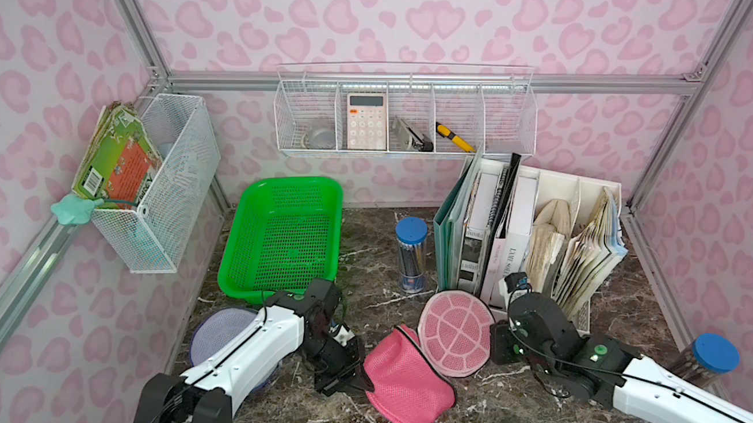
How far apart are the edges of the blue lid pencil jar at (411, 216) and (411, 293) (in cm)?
20.3
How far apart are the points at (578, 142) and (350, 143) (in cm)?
59.5
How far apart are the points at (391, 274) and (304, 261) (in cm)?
22.7
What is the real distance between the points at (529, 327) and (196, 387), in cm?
41.9
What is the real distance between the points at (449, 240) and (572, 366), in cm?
32.3
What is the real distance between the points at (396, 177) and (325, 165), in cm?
19.7
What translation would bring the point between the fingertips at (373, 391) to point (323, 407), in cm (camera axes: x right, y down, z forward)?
-10.7, 5.7, 7.3
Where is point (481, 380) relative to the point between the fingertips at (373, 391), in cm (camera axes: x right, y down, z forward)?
22.0, 1.4, 10.9
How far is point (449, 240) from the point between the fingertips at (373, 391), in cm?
31.4
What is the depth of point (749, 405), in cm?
87.3
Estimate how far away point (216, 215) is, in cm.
125.9
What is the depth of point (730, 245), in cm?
93.2
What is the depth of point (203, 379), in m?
0.47
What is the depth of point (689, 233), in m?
1.06
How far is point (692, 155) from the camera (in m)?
1.04
